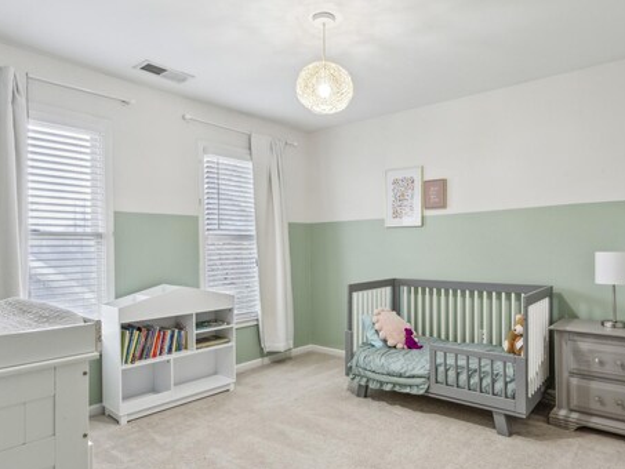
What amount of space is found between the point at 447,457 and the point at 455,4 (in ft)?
8.21

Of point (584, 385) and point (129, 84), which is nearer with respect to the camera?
point (584, 385)

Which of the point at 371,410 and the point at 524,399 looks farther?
the point at 371,410

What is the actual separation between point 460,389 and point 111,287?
8.71 ft

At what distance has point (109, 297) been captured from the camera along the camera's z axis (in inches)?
132

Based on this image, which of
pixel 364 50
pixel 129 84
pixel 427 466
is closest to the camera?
pixel 427 466

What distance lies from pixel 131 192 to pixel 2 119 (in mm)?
921

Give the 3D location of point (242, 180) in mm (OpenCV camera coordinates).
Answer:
(-675, -529, 4280)

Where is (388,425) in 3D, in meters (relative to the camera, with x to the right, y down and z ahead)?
(0.51, 1.28, 2.77)

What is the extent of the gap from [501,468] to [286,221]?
3024 mm

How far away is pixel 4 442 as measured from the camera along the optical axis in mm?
1114

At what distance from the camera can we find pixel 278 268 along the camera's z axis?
436 centimetres

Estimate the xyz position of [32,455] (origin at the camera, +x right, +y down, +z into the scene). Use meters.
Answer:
(-0.72, 0.58, 1.15)

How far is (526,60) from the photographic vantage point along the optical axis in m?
2.93

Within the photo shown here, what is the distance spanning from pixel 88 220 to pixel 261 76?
1668 millimetres

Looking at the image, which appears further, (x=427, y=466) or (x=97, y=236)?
(x=97, y=236)

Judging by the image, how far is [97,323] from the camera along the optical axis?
1268 millimetres

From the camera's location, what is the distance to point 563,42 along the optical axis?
2669mm

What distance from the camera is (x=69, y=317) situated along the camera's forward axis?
4.44ft

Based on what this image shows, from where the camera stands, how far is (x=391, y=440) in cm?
255

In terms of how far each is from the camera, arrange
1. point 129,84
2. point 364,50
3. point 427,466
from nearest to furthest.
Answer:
point 427,466, point 364,50, point 129,84

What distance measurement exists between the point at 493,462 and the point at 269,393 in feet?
6.00

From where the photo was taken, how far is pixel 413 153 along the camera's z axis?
159 inches
